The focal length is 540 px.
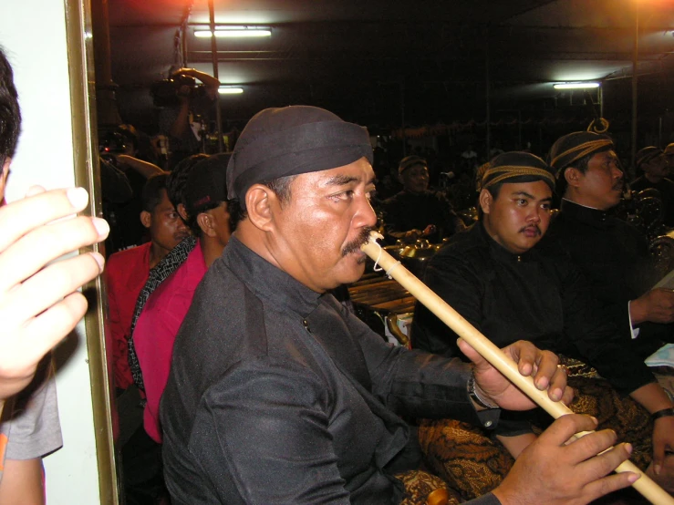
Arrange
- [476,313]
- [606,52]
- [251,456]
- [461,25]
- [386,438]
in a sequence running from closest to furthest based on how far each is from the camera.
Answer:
[251,456] < [386,438] < [476,313] < [461,25] < [606,52]

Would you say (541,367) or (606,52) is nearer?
(541,367)

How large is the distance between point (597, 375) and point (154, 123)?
6010mm

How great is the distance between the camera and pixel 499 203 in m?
2.70

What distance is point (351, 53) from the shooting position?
978 centimetres

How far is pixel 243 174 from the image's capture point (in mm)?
1522

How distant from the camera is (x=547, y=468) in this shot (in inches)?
47.8

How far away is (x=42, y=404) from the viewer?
115 centimetres

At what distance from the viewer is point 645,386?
2525 millimetres

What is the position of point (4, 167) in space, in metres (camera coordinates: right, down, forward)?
(-0.50, -0.13, 0.81)

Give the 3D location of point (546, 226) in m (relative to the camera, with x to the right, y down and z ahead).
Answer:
(1.05, -0.13, 2.70)

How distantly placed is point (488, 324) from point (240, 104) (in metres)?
11.2

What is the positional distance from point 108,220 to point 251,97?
8.95 metres

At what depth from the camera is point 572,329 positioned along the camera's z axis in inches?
106

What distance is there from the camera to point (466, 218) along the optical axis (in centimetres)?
624

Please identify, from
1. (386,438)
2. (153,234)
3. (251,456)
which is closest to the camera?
(251,456)

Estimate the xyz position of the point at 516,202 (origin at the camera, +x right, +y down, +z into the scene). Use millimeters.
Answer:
(883, -244, 2658)

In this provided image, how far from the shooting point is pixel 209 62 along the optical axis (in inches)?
377

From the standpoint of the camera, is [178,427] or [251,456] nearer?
[251,456]

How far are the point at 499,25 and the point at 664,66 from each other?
5.64 m

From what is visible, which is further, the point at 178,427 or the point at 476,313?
the point at 476,313

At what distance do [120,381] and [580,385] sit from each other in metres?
2.46

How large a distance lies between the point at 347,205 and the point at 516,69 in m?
11.6
